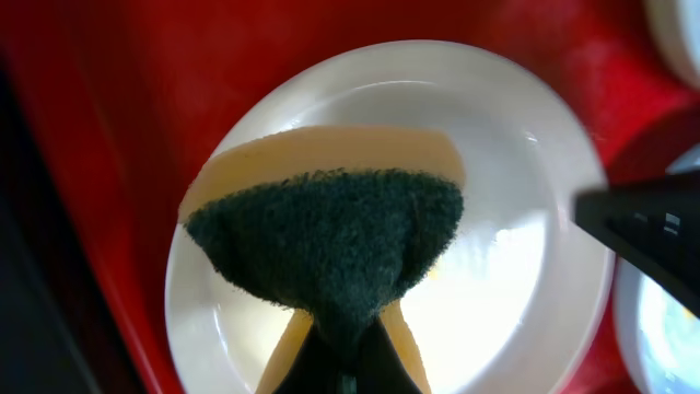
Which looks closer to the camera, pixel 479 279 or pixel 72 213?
pixel 72 213

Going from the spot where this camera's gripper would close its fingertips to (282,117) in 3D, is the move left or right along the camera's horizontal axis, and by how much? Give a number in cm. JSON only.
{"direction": "left", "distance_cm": 2.5}

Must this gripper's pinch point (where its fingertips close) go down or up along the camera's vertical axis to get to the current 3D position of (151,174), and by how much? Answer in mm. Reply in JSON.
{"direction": "up", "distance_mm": 42}

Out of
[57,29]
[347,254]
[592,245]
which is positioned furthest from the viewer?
[592,245]

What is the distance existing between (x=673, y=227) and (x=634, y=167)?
61mm

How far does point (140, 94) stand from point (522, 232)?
17.1 cm

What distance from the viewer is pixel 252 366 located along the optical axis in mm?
146

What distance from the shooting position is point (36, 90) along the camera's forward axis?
0.375 ft

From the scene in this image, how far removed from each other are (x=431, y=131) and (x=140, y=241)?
0.12 m

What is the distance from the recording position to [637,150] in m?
0.18

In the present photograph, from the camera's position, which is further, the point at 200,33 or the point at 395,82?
the point at 395,82

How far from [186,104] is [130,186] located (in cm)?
3.6

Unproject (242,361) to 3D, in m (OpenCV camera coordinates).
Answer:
(-0.045, 0.067, 0.145)

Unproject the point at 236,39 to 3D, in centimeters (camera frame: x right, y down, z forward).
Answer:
(-4.1, -5.7, 12.7)

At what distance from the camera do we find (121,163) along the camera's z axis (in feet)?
0.41

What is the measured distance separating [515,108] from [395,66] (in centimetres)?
5.8

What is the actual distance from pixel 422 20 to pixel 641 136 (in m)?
0.13

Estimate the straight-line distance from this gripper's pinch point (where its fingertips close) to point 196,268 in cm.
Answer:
7.2

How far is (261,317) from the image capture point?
145 millimetres

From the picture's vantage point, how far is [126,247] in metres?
0.13

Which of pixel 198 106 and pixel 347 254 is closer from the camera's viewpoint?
pixel 347 254

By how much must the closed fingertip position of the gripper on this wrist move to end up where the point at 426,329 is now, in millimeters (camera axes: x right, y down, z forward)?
(36, 29, 72)

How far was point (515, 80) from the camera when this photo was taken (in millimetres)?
151

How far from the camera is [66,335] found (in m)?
0.13

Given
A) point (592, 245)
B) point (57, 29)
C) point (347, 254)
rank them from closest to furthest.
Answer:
point (347, 254), point (57, 29), point (592, 245)

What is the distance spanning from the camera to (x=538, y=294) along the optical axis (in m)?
0.18

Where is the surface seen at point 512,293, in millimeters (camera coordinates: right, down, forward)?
(80, 48, 176)
